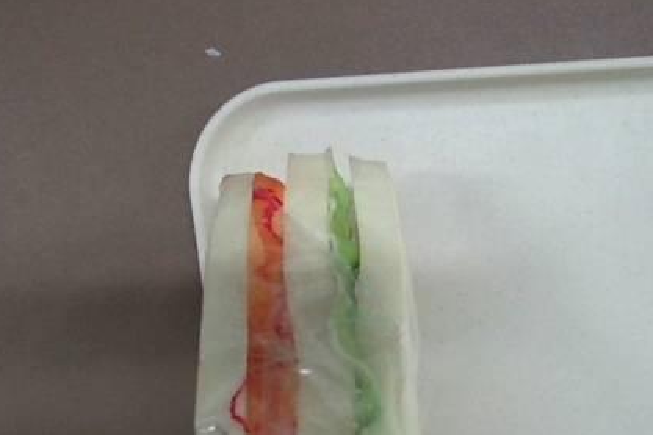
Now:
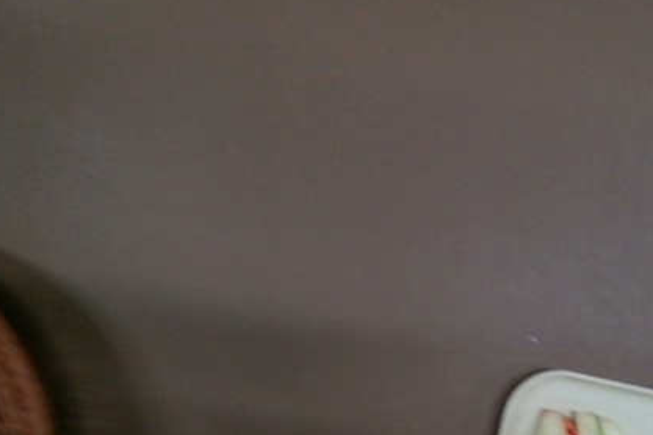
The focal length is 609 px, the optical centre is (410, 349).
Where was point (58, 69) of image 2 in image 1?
out of view
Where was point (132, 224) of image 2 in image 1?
out of view
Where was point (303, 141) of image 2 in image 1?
out of view
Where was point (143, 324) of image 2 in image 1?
out of view
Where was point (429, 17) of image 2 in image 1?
out of view
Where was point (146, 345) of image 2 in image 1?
out of view
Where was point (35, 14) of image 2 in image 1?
out of view
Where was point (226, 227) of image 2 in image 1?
out of view
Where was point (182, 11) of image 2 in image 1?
out of view
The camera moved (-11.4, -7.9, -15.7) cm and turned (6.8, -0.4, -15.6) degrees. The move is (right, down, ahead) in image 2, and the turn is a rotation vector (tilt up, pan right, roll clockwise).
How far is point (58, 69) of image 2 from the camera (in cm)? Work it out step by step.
Match in image 1: out of view, so can't triangulate
Depth ≈ 38.0 cm
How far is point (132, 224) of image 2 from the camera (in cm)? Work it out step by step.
Match in image 1: out of view, so can't triangulate
Depth ≈ 38.6 cm
